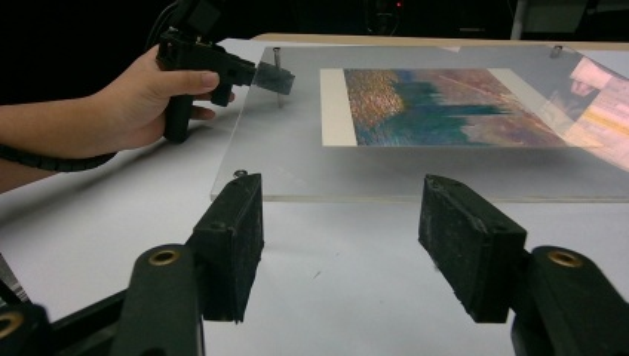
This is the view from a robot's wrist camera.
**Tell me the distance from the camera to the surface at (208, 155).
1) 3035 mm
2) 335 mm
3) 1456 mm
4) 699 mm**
2

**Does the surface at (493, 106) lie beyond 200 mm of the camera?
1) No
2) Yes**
2

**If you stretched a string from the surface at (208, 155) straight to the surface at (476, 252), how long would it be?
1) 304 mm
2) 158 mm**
1

